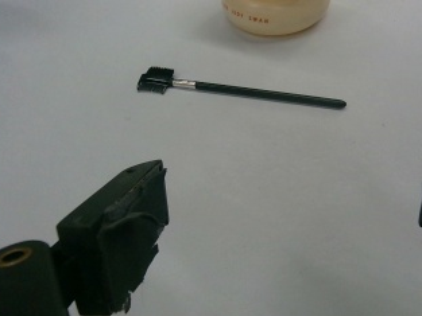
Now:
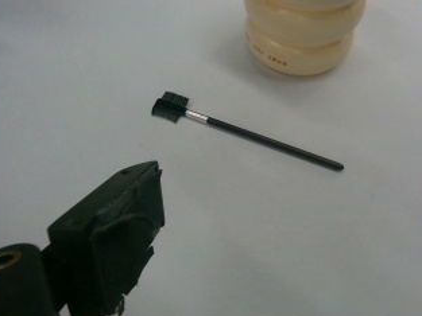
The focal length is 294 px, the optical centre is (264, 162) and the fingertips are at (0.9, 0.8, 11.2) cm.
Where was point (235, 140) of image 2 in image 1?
[226, 98]
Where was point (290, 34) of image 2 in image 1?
out of view
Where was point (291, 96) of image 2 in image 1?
[277, 53]
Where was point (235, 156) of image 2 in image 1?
[228, 113]
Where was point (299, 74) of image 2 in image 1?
[282, 33]
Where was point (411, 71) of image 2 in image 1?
[396, 16]
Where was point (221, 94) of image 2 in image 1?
[206, 62]
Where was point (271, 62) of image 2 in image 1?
[252, 23]
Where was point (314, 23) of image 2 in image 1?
out of view
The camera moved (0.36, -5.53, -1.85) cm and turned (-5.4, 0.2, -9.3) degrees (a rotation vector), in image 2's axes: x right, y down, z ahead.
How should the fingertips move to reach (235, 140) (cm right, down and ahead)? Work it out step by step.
Same point in image 1: (226, 98)
Lens distortion: small
Corrected for the turn = (226, 98) rotated by (5.4, -0.2, 9.3) degrees = (237, 63)
Disparity in y = 63 − 140 = -77 px
Pixels from centre = 63 − 162 = -99 px
Depth = (focal length × move down − pixels from centre × move ahead) / disparity = (294 × (-5.53) − (-99) × (-1.85)) / (-77) = (-1625.82 − 183.15) / (-77) = -1808.97 / (-77) = 23.5 cm
Right of the camera = (x − centre x) × depth / focal length = (235 − 264) × 23.5 / 294 = -2.3 cm
Down from the camera = (y − centre y) × depth / focal length = (140 − 162) × 23.5 / 294 = -1.8 cm
From the fingertips = (right, down, depth) − fingertips = (-2.3, -1.8, 23.5) − (0.9, 0.8, 11.2) = (-3.2, -2.6, 12.3) cm
Between the fingers? no
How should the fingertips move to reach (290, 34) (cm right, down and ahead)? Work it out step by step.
Same point in image 1: out of view, so can't triangulate
Depth ≈ 22.8 cm
Right of the camera = (x − centre x) × depth / focal length = (290 − 264) × 22.8 / 294 = 2.0 cm
Down from the camera = (y − centre y) × depth / focal length = (34 − 162) × 22.8 / 294 = -9.9 cm
From the fingertips = (right, down, depth) − fingertips = (2.0, -9.9, 22.8) − (0.9, 0.8, 11.2) = (1.1, -10.7, 11.6) cm
Between the fingers? no
